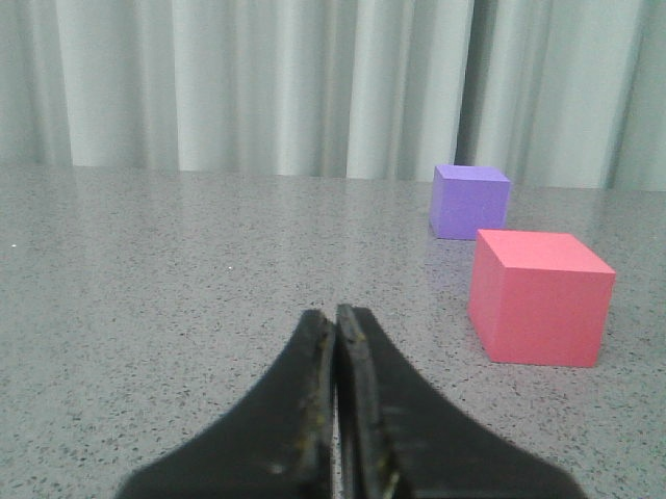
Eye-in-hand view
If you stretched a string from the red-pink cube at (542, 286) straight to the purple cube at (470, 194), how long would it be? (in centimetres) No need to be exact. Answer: The distance separating the red-pink cube at (542, 286) and the purple cube at (470, 194) is roughly 20 centimetres.
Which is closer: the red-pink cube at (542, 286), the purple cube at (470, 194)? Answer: Between the red-pink cube at (542, 286) and the purple cube at (470, 194), the one that comes first in depth is the red-pink cube.
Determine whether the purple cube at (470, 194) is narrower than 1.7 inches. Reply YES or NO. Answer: NO
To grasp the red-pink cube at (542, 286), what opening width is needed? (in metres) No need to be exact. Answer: Width-wise, the red-pink cube at (542, 286) comes in at 0.08 metres.
